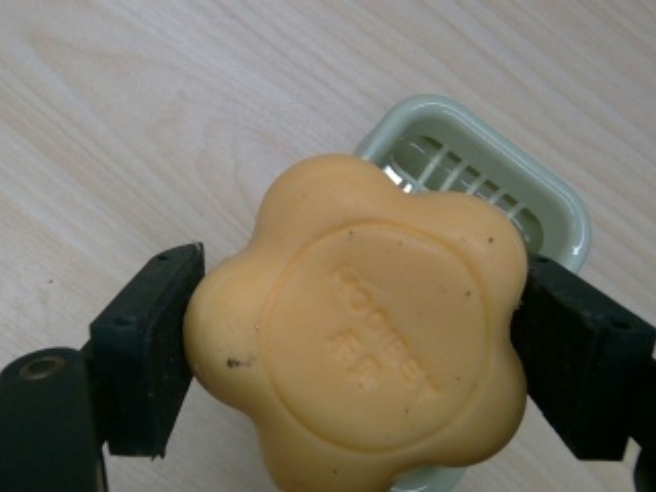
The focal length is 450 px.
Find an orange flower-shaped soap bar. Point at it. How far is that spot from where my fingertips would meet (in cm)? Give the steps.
Where the fingertips would meet: pixel (341, 280), depth ≈ 11.2 cm
Orange flower-shaped soap bar: pixel (347, 324), depth ≈ 7.3 cm
Forward = object depth − fingertip depth = 7.3 − 11.2 = -3.9 cm
Right of the fingertips ≈ -0.2 cm
Down from the fingertips ≈ 0.5 cm
Straight-line distance = √(forward² + right² + down²) = √((-3.9)² + (-0.2)² + 0.5²) = 3.9 cm
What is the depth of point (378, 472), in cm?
7.2
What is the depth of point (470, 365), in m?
0.074
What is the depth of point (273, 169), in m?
0.177
